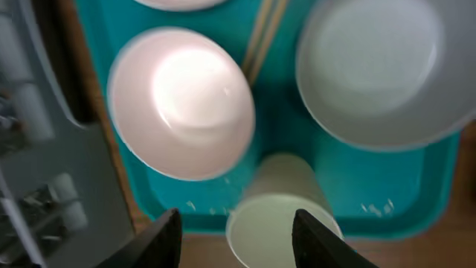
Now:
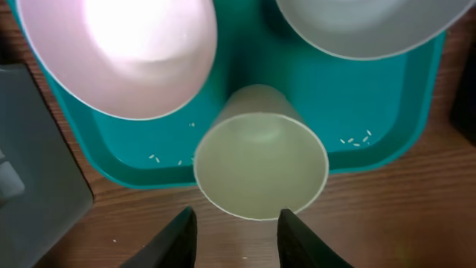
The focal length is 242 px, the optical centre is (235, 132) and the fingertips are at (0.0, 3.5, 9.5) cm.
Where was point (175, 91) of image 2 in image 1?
[216, 157]
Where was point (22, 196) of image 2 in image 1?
[84, 231]
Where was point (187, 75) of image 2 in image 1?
[226, 143]
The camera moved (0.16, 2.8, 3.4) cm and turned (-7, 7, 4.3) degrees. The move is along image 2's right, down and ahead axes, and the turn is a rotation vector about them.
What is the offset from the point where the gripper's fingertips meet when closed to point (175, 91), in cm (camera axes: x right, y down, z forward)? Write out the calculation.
Match in image 1: (216, 157)
Lens distortion: small
Corrected for the turn = (216, 157) rotated by (7, -7, -4.3) degrees = (187, 130)
Shift in y = 130 − 91 = 39 px
Pixels from centre = 130 − 132 = -2 px
Depth = (focal length × move down − pixels from centre × move ahead) / shift = (242 × 2.8 − (-2) × 3.4) / 39 = (677.6 − (-6.8)) / 39 = 684.4 / 39 = 17.5 cm
Right of the camera = (x − centre x) × depth / focal length = (175 − 235) × 17.5 / 242 = -4.3 cm
Down from the camera = (y − centre y) × depth / focal length = (91 − 132) × 17.5 / 242 = -3.0 cm
From the fingertips = (right, down, depth) − fingertips = (-4.3, -3.0, 17.5) − (0.0, 3.5, 9.5) = (-4.3, -6.5, 8.0) cm
Between the fingers? no
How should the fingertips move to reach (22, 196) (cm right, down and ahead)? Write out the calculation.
Match in image 1: (84, 231)
Lens distortion: small
Corrected for the turn = (84, 231) rotated by (7, -7, -4.3) degrees = (55, 217)
Shift in x = 55 − 22 = 33 px
Pixels from centre = 55 − 235 = -180 px
Depth = (focal length × move right − pixels from centre × move ahead) / shift = (242 × 0.16 − (-180) × 3.4) / 33 = (38.72 − (-612)) / 33 = 650.72 / 33 = 19.7 cm
Right of the camera ≈ -17.6 cm
Down from the camera ≈ 5.3 cm
From the fingertips = (right, down, depth) − fingertips = (-17.6, 5.3, 19.7) − (0.0, 3.5, 9.5) = (-17.6, 1.8, 10.2) cm
Between the fingers? no
